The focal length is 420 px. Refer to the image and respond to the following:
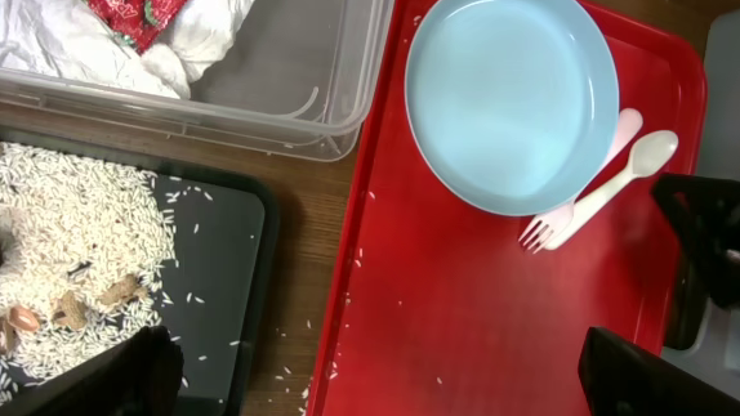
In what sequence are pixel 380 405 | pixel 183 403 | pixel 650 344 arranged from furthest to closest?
1. pixel 650 344
2. pixel 380 405
3. pixel 183 403

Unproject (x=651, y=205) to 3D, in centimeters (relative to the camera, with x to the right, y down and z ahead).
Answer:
(25.6, -0.2, 36.9)

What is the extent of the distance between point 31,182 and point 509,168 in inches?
13.08

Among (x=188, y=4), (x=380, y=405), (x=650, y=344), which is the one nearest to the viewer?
(x=188, y=4)

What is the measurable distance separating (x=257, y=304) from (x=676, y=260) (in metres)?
0.360

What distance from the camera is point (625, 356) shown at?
0.253 feet

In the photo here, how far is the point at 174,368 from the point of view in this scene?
9.6 centimetres

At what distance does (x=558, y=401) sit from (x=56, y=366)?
376 millimetres

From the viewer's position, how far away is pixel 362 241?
0.313 metres

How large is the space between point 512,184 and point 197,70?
0.805 feet

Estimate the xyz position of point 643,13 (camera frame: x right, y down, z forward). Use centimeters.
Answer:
(24.7, -17.5, 36.3)

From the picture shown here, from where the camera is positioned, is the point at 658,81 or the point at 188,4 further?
the point at 658,81

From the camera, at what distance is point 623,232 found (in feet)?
1.191

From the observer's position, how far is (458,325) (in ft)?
1.087

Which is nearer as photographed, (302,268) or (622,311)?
(302,268)

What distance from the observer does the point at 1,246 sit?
0.261m

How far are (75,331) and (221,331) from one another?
8.8 cm

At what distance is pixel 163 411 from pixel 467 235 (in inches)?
10.63

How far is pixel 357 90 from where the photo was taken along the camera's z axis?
0.701ft

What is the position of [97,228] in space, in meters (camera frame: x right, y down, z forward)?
(-0.176, 0.013, 0.273)

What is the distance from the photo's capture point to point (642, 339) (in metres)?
0.366

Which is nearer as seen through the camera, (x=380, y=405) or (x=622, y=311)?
(x=380, y=405)

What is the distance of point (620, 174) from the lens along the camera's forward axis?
34.6cm
